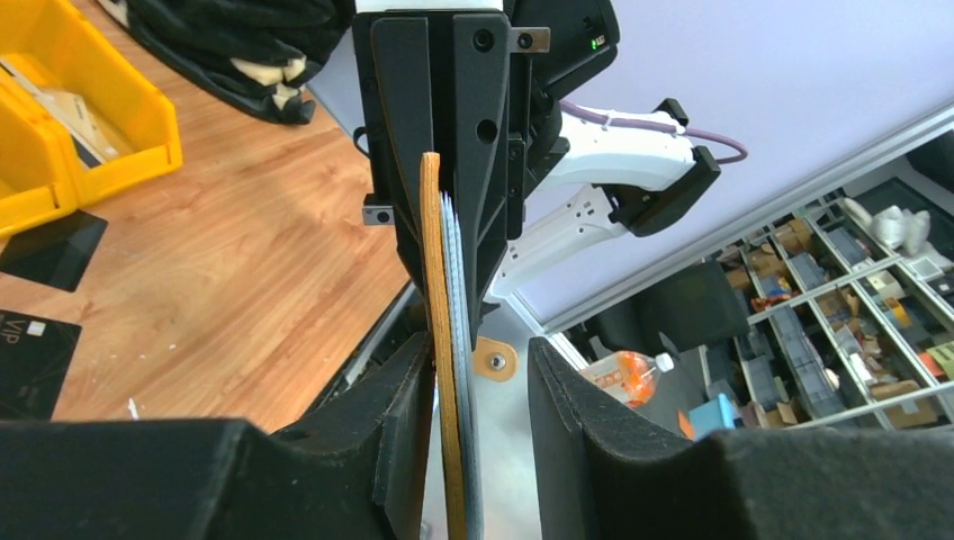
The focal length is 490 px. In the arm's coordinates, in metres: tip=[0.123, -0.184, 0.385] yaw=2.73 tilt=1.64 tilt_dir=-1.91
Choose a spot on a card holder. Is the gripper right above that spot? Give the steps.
Card holder: pixel (446, 338)
Spot straight below the gripper: below the picture
Offset right in the picture ≈ -0.019 m
Offset up in the picture ≈ -0.015 m (as if seen from straight overhead; perspective puts the point's pixel above the landing spot)
Picture right, in the arm's axes = (cos(yaw), sin(yaw)) = (cos(2.73), sin(2.73)) = (-0.916, 0.400)
Picture up, in the arm's axes = (-sin(yaw), cos(yaw)) = (-0.400, -0.916)
Move = offset right * picture right + offset up * picture up = -0.019 * (-0.916, 0.400) + (-0.015) * (-0.400, -0.916) = (0.023, 0.006) m
Goal = tip + move = (0.123, -0.184) + (0.023, 0.006) = (0.146, -0.178) m
Length of the move = sqrt(0.023^2 + 0.006^2) = 0.024 m
Lined up (within 0.02 m)? 0.024 >= 0.02, so no
